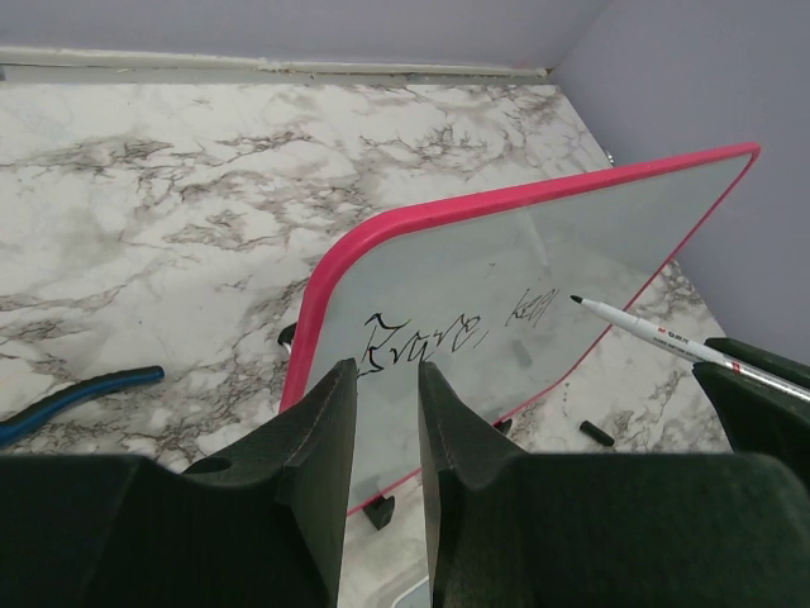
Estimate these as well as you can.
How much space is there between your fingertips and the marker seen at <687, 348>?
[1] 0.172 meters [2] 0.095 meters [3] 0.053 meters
1
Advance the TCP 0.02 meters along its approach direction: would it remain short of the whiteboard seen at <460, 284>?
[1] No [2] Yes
2
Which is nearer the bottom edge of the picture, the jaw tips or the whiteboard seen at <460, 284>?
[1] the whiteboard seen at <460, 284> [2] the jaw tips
2
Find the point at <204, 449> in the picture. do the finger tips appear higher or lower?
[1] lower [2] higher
2
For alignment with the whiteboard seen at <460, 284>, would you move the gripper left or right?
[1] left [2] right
2
